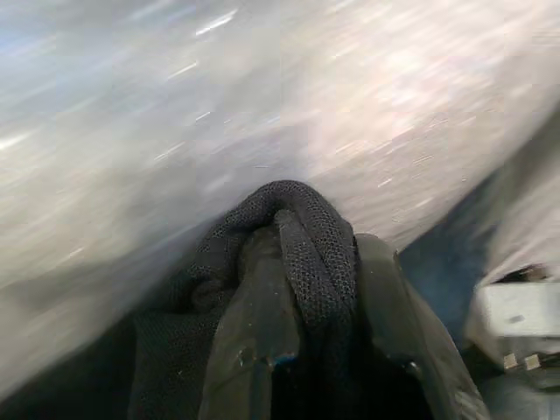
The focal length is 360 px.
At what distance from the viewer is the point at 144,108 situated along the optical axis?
0.071 metres

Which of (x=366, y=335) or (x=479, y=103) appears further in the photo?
(x=479, y=103)

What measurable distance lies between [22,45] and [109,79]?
0.013 meters

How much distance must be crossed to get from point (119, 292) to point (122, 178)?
0.039m

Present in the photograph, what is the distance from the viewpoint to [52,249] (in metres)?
0.079

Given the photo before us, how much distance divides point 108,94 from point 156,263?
4.9 cm

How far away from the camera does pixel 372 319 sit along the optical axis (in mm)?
60

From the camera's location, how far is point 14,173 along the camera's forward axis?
0.065m

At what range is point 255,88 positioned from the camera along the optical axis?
8.0 cm

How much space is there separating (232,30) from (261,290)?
2.01 inches

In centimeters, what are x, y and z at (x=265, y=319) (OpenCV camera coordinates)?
(-0.3, 1.9, 6.1)

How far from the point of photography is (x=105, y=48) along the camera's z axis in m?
0.062

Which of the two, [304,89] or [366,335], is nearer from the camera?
[366,335]

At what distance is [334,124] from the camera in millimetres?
98

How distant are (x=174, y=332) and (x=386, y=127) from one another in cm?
8.6

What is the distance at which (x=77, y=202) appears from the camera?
75 mm

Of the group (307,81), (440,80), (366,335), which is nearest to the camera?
(366,335)

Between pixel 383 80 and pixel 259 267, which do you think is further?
pixel 383 80

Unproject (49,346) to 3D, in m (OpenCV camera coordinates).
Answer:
(-0.065, 0.039, 0.100)

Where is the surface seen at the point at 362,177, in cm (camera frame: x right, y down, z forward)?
(2.7, -1.0, 11.8)

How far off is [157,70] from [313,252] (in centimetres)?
4.7

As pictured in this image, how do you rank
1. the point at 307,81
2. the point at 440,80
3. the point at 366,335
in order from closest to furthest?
the point at 366,335 → the point at 307,81 → the point at 440,80

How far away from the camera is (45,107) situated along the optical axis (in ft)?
0.205
